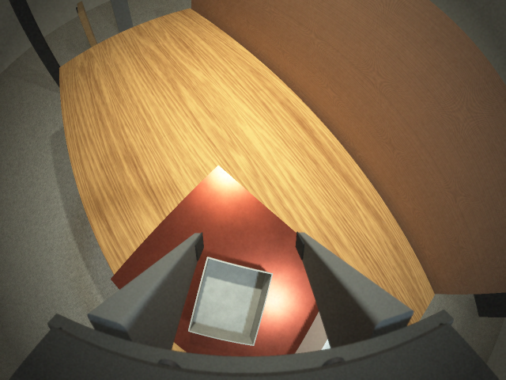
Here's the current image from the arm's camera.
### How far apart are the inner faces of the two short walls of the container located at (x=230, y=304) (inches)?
6

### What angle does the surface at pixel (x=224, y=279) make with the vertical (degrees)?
90

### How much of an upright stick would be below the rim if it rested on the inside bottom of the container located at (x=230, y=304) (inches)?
2

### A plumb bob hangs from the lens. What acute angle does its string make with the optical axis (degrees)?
20

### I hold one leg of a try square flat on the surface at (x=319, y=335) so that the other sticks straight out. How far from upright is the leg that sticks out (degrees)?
90

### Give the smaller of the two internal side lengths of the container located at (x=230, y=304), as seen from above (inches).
5

